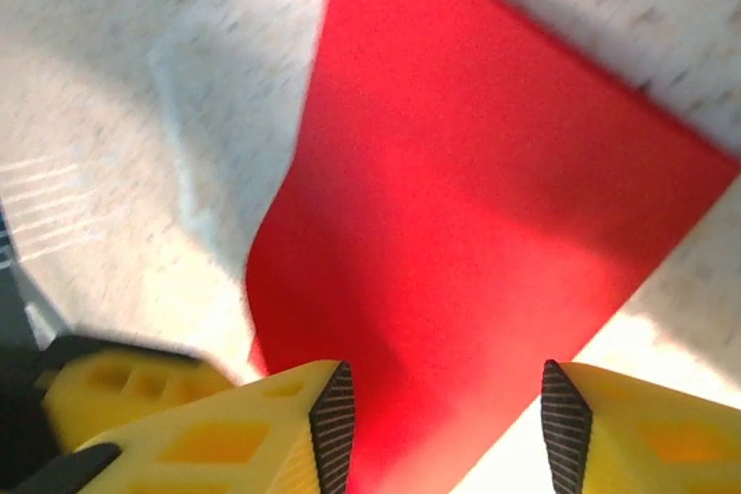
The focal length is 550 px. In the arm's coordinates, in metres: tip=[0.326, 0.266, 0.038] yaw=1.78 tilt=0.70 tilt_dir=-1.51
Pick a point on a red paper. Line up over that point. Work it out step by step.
Red paper: at (480, 194)
Going straight down, the gripper lands at: (541, 307)
Gap right in the image: about -0.016 m
Gap up in the image: about 0.022 m
Image right, in the arm's axes = (cos(yaw), sin(yaw)) = (cos(1.78), sin(1.78)) = (-0.208, 0.978)
Image up, in the arm's axes = (-sin(yaw), cos(yaw)) = (-0.978, -0.208)
Move = gap right * image right + gap up * image up = -0.016 * (-0.208, 0.978) + 0.022 * (-0.978, -0.208) = (-0.018, -0.020) m
Goal = tip + move = (0.326, 0.266) + (-0.018, -0.020) = (0.308, 0.246) m
Distance to move = sqrt((-0.018)^2 + (-0.020)^2) = 0.027 m
Already lined up (within 0.02 m)? 0.027 >= 0.02, so no
